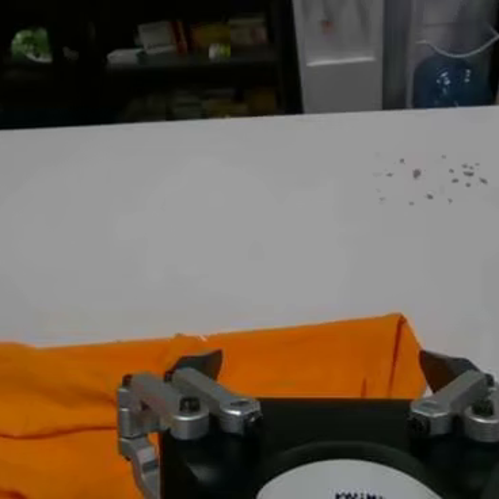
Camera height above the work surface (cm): 29.3
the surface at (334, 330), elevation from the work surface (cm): 0.0
